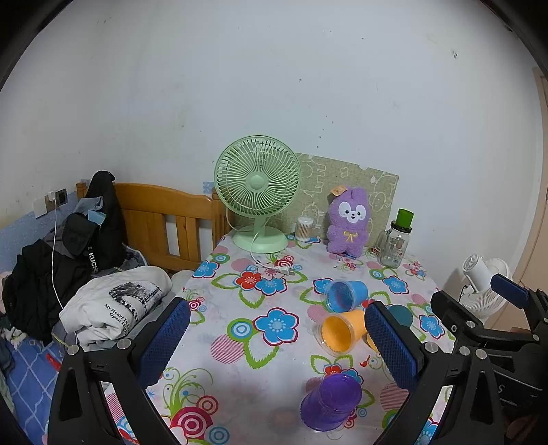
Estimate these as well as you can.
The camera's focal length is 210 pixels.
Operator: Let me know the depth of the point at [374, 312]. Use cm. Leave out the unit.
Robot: 9.8
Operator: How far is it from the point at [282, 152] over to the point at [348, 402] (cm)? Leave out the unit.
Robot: 49.0
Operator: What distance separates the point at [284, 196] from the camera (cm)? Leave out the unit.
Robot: 52.2
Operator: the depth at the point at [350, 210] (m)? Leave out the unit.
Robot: 0.626
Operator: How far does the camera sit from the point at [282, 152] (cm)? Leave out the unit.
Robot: 46.8
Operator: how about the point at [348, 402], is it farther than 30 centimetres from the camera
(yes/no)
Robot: No.
